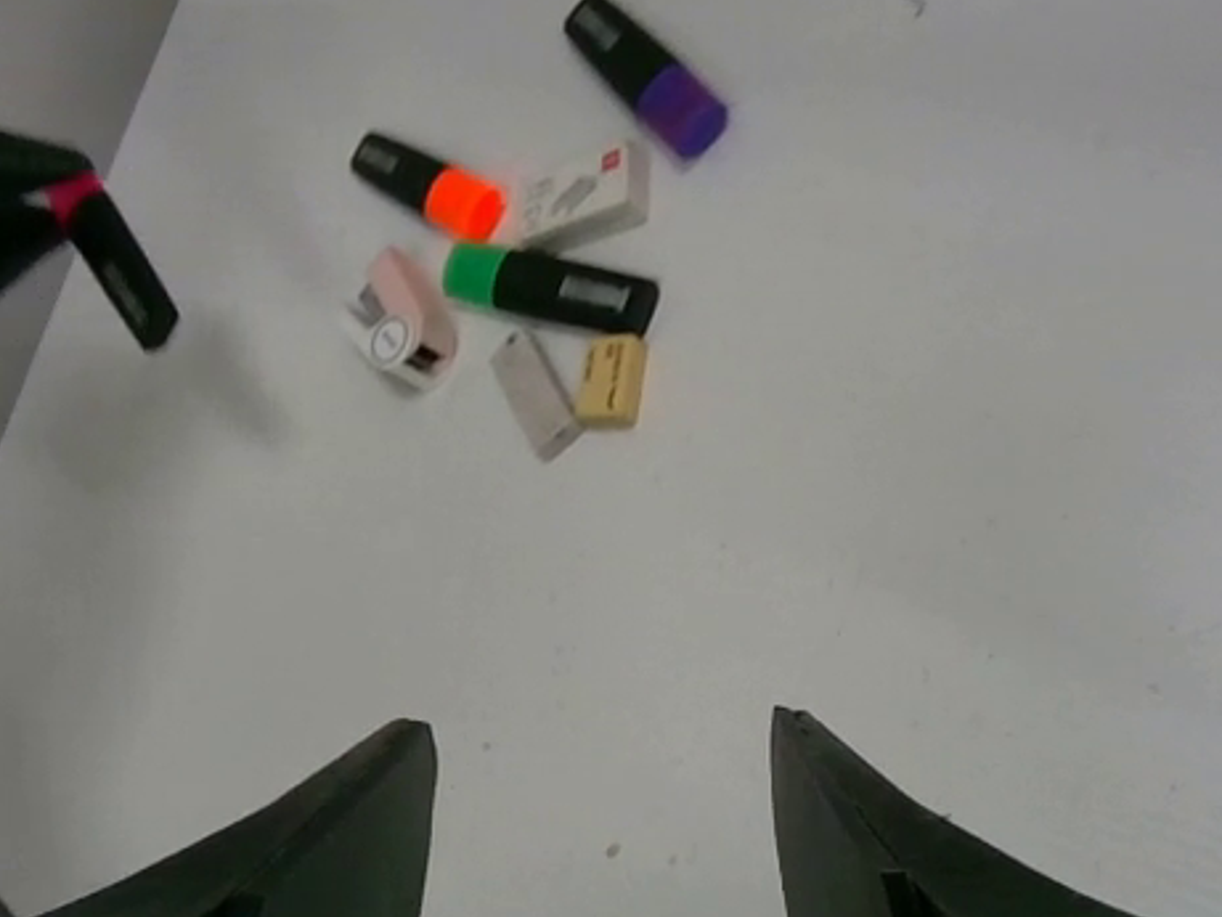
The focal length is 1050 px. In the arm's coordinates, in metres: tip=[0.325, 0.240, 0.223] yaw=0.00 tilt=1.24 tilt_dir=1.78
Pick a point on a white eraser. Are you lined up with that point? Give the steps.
White eraser: at (589, 197)
Spot straight below the gripper: (969, 834)
Gap right in the picture ≈ -0.114 m
Gap up in the picture ≈ 0.252 m
Picture right, in the arm's axes = (cos(yaw), sin(yaw)) = (cos(0.00), sin(0.00)) = (1.000, 0.000)
Picture up, in the arm's axes = (-sin(yaw), cos(yaw)) = (0.000, 1.000)
Move = gap right · picture right + gap up · picture up = -0.114 · (1.000, 0.000) + 0.252 · (0.000, 1.000) = (-0.114, 0.252) m
New position = tip + move = (0.325, 0.240) + (-0.114, 0.252) = (0.211, 0.492) m
Length of the move = √((-0.114)² + 0.252²) = 0.277 m
Lined up (within 0.02 m)? 0.277 ≥ 0.02, so no
